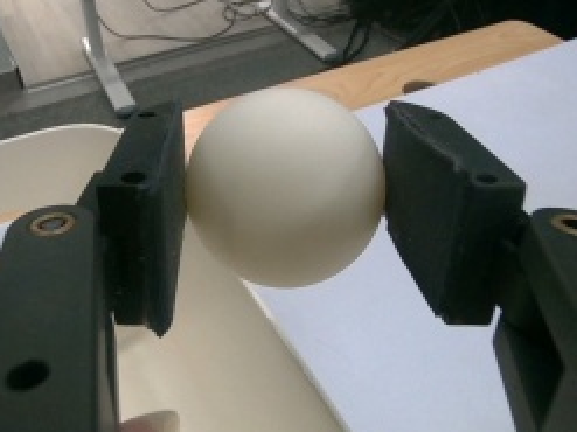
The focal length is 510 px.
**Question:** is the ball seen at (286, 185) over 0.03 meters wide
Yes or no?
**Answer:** Yes.

